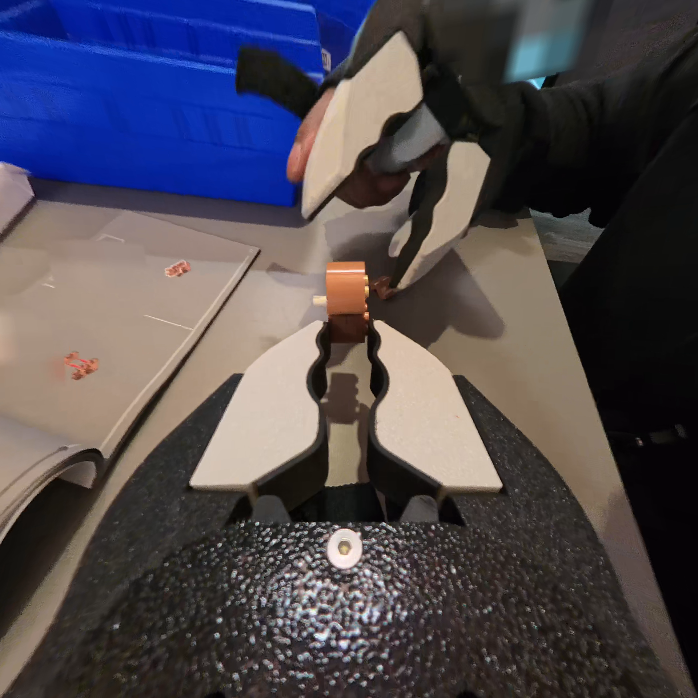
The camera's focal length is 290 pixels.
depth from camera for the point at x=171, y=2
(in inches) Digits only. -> 12.1
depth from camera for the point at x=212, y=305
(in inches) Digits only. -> 8.4
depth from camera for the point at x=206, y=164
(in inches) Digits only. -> 10.0
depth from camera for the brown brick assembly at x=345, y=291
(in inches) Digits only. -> 4.7
